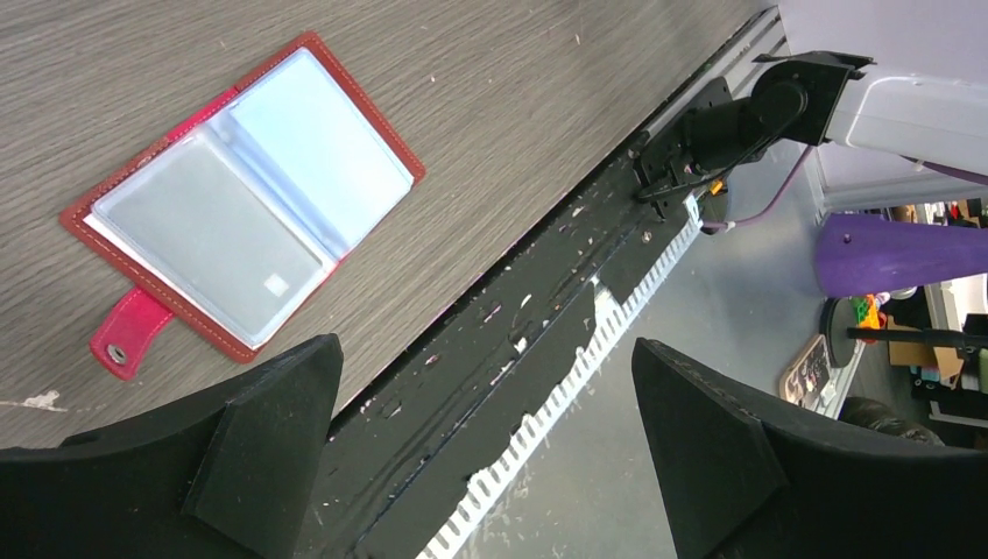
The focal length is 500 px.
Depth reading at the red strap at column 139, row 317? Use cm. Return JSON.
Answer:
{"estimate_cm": 23.1}
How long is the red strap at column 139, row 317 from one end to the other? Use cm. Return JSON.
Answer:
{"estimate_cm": 3.5}
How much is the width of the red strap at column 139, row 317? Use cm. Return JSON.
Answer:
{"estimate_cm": 2.1}
